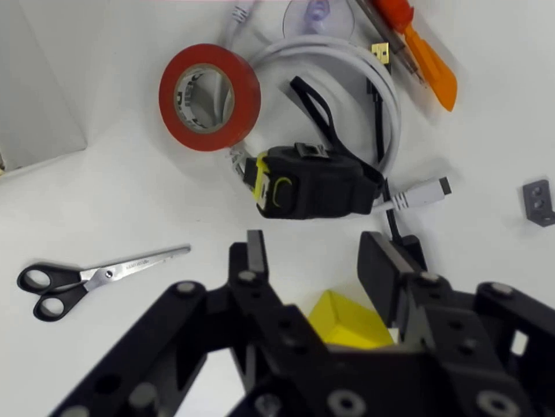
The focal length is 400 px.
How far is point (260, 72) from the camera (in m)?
0.27
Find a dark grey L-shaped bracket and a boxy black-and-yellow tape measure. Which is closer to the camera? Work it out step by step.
Dark grey L-shaped bracket: pixel (540, 202), depth ≈ 28.1 cm
Boxy black-and-yellow tape measure: pixel (315, 183), depth ≈ 21.6 cm
Comparison: 21.6 < 28.1
Closer to the camera: boxy black-and-yellow tape measure
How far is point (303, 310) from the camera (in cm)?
31.9
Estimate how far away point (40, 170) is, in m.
0.30
